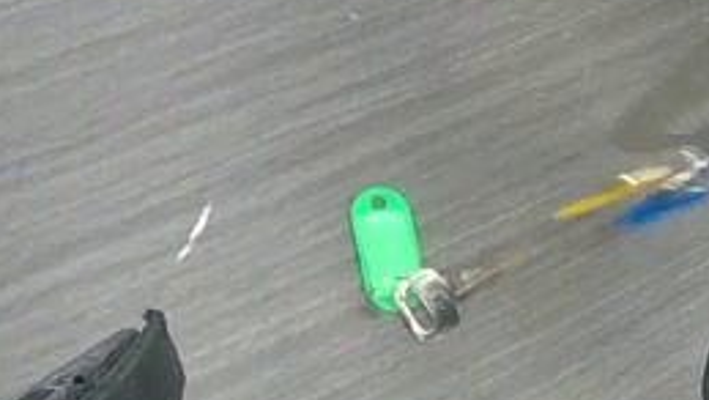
- the green key at pixel (381, 223) width, estimated: 2.4 centimetres
- camera range to the green key at pixel (381, 223): 39.5 centimetres
